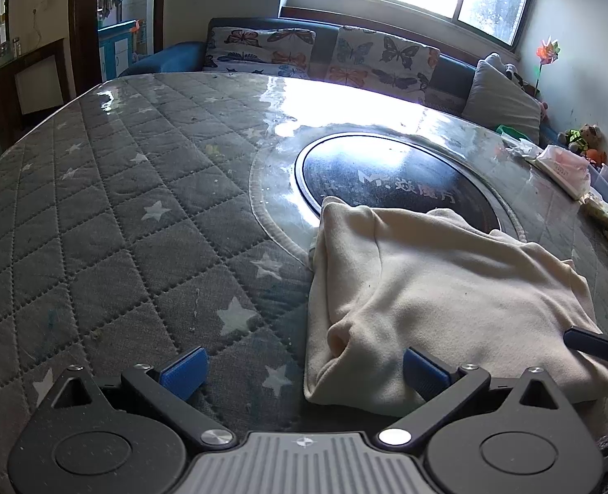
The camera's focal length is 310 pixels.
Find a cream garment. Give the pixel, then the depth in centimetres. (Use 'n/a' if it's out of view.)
(440, 298), 17.9 centimeters

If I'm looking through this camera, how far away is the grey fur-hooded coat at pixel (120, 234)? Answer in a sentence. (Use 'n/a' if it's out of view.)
n/a

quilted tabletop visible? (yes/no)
yes

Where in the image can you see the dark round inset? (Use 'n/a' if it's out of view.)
(391, 179)

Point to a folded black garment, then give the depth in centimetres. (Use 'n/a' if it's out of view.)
n/a

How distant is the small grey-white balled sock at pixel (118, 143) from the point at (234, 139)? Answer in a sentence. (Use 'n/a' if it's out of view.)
n/a

